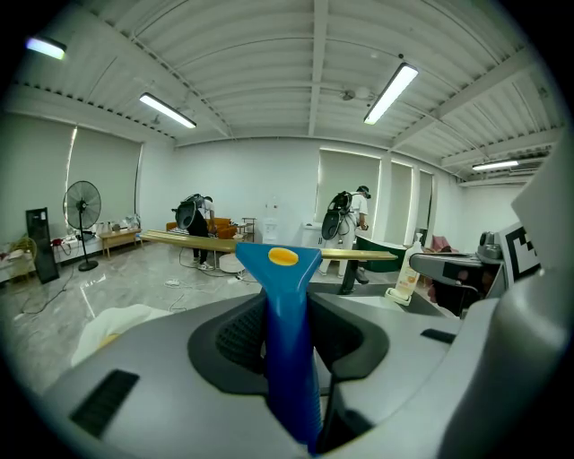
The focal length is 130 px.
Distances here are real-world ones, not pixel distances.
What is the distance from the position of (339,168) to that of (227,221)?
2963mm

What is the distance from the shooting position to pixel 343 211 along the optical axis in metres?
2.000

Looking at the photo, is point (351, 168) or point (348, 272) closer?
point (348, 272)

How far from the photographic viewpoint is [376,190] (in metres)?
2.964

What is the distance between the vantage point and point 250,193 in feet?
10.122

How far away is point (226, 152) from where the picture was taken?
2968 mm

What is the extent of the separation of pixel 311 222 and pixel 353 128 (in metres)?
2.313

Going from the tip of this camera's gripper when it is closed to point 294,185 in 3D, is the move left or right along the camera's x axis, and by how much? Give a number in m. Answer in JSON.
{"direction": "right", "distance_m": 0.224}

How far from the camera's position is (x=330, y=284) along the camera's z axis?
0.642 m

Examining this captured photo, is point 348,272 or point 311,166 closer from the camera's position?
point 348,272

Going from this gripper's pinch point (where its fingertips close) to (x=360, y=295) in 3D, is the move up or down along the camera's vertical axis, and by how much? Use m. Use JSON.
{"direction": "down", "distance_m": 0.272}

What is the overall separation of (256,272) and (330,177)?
10.854 feet

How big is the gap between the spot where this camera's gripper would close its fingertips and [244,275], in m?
2.171

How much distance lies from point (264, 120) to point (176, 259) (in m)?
3.360

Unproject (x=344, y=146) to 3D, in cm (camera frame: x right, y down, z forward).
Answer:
(143.9, -191.6, 280.7)

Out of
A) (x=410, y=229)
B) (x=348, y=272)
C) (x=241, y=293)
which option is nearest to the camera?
(x=348, y=272)

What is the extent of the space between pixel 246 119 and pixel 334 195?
2602 millimetres

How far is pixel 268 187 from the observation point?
3045mm

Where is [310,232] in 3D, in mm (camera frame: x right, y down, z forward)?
(515, 114, 2624)

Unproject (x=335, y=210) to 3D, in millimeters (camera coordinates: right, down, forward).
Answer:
(828, -268, 2099)

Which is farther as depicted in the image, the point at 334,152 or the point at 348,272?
the point at 334,152

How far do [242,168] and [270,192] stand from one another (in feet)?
2.909

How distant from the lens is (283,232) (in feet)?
10.446

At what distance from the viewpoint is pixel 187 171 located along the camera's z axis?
3.074 metres

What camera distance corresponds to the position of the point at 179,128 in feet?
7.857

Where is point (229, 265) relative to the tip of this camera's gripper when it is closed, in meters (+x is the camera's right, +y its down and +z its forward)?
(-0.903, 0.581, 1.960)

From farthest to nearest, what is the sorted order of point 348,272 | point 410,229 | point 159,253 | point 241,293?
1. point 410,229
2. point 159,253
3. point 241,293
4. point 348,272
